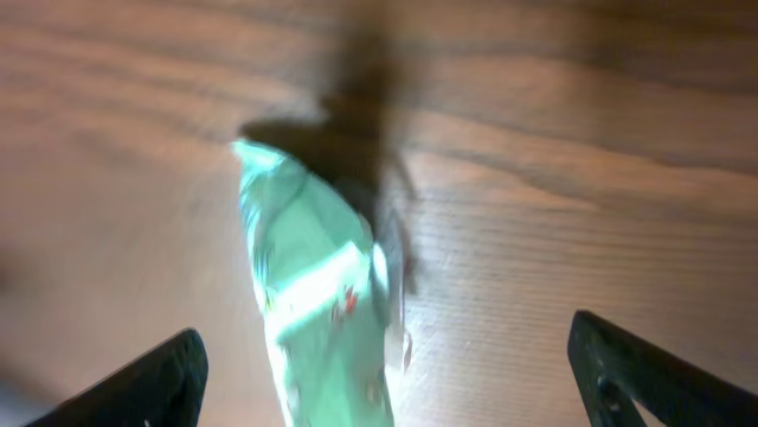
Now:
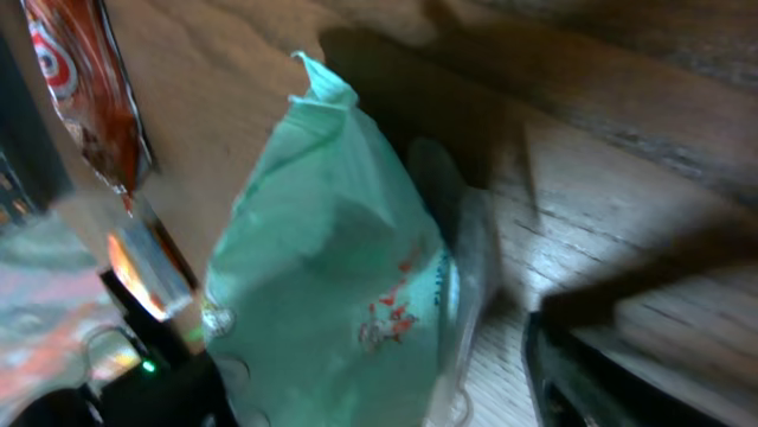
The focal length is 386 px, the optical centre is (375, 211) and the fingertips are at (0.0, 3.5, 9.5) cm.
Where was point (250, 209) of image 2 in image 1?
[276, 242]
